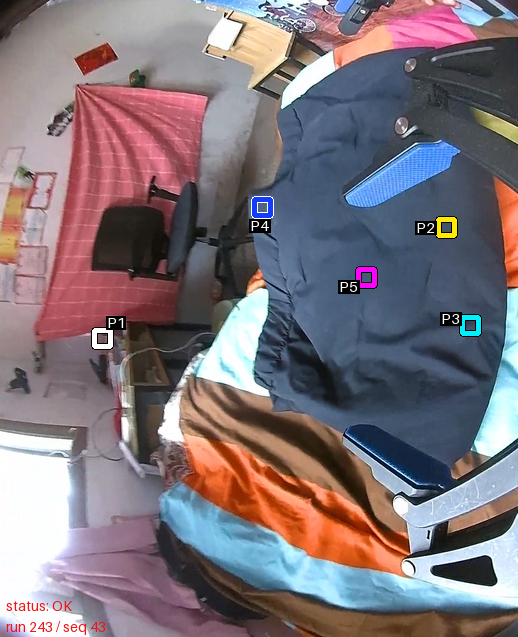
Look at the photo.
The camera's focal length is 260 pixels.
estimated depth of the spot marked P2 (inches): 6.5
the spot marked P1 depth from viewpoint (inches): 60.5
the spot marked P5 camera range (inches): 8.6
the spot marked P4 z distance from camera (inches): 11.2
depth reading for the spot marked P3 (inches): 6.7
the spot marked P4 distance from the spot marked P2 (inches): 7.9
